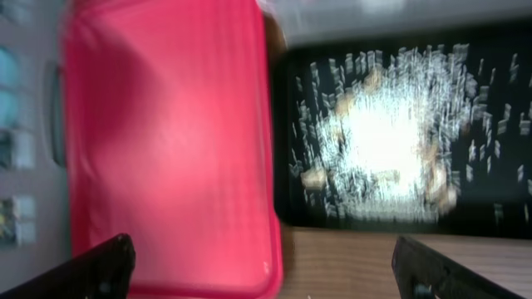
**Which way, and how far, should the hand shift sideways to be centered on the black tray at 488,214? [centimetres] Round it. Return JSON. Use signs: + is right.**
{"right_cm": 21}

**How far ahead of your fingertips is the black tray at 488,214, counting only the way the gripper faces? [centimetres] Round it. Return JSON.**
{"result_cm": 13}

